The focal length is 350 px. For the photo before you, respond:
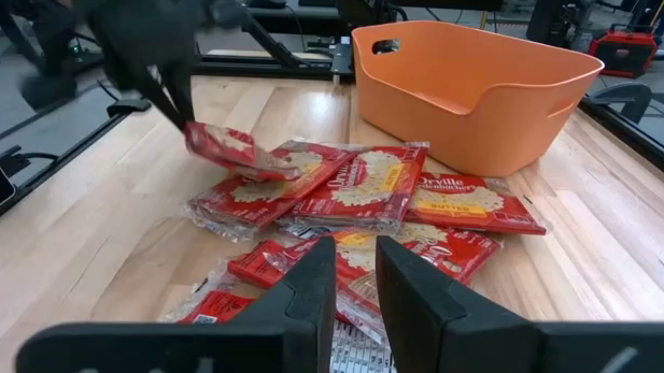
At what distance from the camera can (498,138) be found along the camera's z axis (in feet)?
1.196

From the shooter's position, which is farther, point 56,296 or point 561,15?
point 561,15

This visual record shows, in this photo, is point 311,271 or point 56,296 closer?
point 311,271

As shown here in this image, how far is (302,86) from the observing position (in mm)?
628

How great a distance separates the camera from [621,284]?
288mm

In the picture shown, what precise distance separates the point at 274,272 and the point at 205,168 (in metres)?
0.220

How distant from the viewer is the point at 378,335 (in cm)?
19.3

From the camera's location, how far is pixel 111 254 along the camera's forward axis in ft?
0.962

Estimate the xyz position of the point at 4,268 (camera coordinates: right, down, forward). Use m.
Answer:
(-0.268, 0.067, 0.277)

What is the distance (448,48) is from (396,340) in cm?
55.5

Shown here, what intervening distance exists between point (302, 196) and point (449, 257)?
143 mm

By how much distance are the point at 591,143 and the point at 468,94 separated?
181 millimetres

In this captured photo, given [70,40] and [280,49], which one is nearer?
[70,40]

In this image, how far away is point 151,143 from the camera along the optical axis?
0.448 m

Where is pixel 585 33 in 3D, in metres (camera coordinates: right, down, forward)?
(2.537, -1.527, 3.494)

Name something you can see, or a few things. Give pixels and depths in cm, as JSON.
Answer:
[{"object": "lifted bag", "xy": [234, 149], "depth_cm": 30.9}, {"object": "basket", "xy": [474, 80], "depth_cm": 53.3}]

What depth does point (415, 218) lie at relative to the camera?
306 millimetres

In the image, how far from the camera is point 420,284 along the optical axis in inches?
2.90
